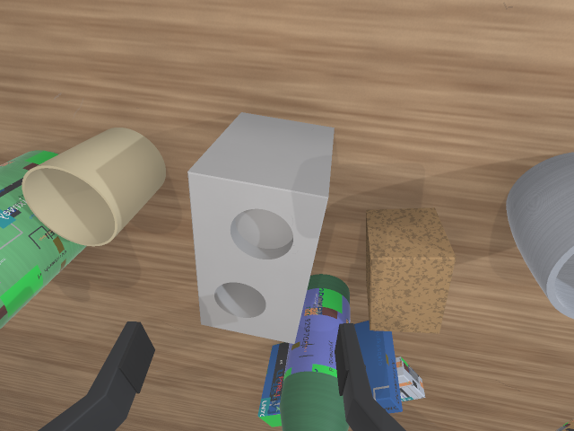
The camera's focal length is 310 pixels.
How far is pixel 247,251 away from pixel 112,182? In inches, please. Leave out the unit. 3
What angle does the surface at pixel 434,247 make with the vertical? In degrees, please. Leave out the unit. 0
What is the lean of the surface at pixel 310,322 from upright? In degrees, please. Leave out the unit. 0
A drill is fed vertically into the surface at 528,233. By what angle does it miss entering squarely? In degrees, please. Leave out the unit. 87
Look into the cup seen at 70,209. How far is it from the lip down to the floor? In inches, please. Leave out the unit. 2
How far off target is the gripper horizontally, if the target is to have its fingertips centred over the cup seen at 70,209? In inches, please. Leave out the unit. 4
